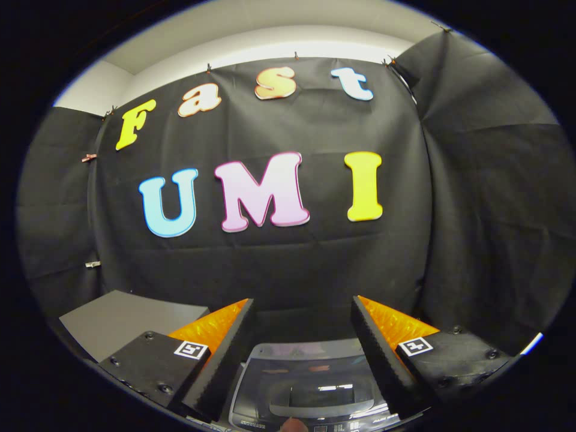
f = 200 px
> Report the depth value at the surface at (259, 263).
Depth: 29.7 inches.
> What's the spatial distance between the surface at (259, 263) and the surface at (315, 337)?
Approximately 19.2 inches.
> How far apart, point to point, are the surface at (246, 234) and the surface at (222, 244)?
It comes to 4.4 inches.
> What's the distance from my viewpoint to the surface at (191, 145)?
Around 29.6 inches.
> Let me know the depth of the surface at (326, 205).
Close to 29.2 inches.
